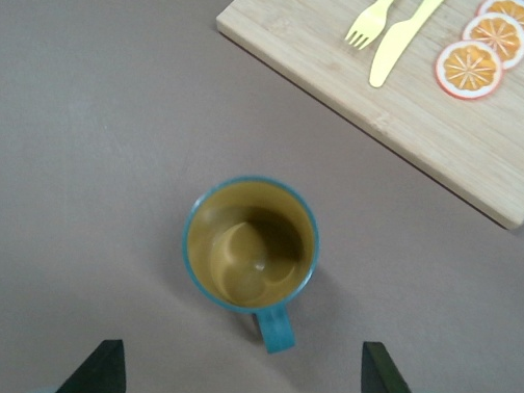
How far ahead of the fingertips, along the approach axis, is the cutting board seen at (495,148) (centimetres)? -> 19.2 centimetres
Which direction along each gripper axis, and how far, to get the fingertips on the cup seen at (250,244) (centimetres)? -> 0.5 centimetres left, 2.0 centimetres up, 17.3 centimetres forward
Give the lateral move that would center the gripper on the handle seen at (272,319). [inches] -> 0.5 inches right
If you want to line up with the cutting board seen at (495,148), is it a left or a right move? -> Right
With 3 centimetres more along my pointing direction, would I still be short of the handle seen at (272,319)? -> Yes
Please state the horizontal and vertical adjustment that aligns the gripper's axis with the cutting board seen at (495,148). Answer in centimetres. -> 20.7 centimetres right, 10.2 centimetres up
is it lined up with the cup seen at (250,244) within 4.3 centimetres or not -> Yes
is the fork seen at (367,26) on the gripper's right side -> Yes
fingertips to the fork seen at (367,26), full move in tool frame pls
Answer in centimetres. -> 10.2 centimetres right, 21.6 centimetres up, 23.0 centimetres forward
